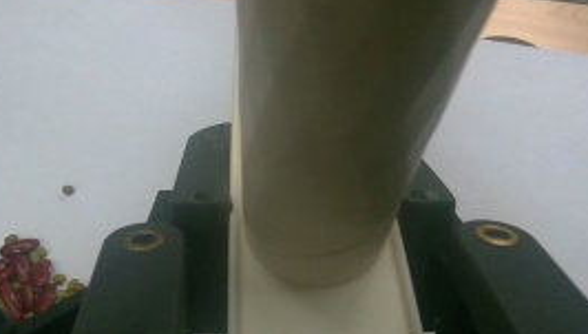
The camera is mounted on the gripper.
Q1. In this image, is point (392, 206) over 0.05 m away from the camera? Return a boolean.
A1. True

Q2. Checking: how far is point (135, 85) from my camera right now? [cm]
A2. Approx. 27.9 cm.

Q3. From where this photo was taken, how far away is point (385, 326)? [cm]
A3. Approx. 7.5 cm.

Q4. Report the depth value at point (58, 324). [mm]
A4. Approx. 66 mm.

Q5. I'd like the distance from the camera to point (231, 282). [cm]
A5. Approx. 7.8 cm.

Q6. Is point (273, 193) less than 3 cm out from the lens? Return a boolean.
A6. False

